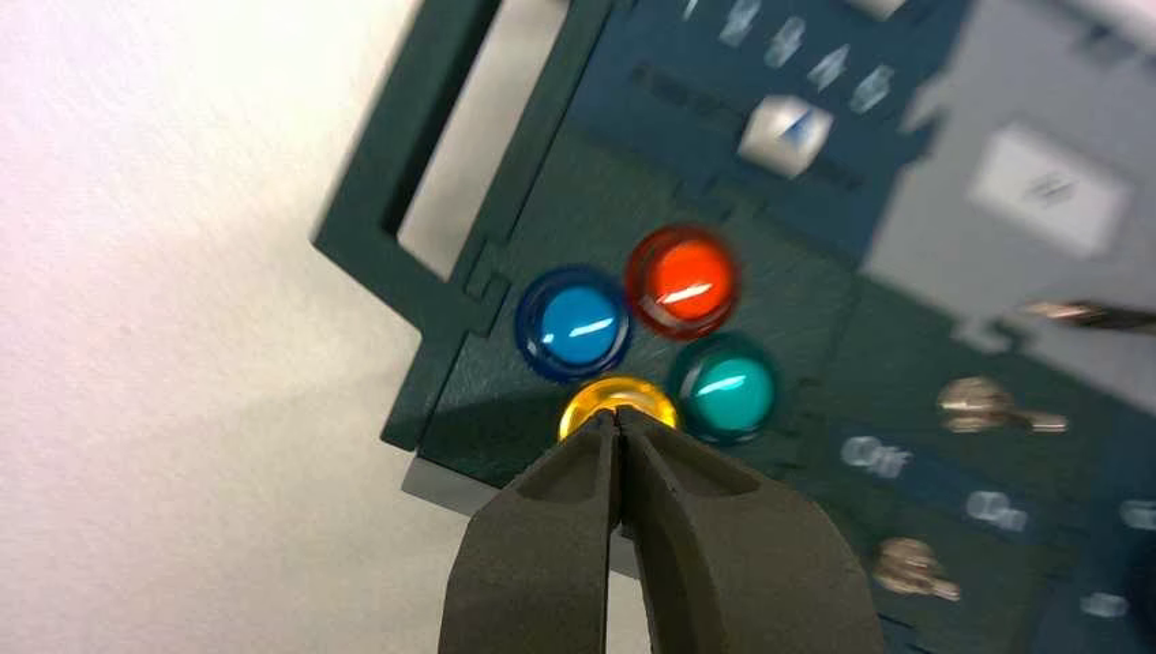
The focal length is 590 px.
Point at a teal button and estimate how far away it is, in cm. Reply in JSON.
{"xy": [732, 395], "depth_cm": 16.4}
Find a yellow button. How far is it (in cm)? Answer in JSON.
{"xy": [615, 391], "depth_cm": 16.4}
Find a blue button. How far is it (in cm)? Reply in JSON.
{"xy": [580, 316], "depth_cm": 15.9}
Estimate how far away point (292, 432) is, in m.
0.237
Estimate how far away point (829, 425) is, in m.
0.177
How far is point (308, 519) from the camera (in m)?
0.239
